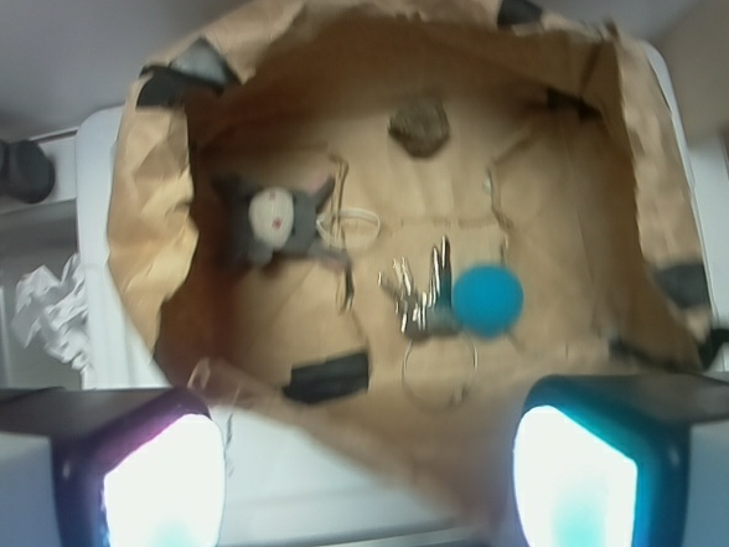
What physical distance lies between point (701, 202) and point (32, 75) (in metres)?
0.439

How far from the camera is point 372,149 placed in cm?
26.8

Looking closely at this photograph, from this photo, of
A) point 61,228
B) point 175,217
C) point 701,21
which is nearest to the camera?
point 175,217

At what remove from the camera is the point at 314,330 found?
0.257 meters

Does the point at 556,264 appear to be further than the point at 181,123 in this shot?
Yes

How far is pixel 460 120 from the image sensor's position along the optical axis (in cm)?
26.8

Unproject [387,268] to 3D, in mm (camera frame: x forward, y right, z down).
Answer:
(263, 15, -3)

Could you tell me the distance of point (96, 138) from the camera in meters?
0.270

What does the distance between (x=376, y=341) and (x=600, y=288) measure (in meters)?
0.145

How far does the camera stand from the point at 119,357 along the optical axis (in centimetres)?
25.9

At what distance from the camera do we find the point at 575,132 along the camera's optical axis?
253mm

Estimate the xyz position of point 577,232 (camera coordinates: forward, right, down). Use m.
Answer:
(0.261, 0.137, -0.026)

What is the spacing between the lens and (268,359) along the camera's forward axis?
0.255 meters

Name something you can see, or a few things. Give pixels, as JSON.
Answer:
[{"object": "wire ring", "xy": [440, 369]}]

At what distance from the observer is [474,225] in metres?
0.265

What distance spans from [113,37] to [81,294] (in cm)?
17.9

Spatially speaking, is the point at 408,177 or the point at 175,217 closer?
the point at 175,217

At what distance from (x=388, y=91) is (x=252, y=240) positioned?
0.130 meters
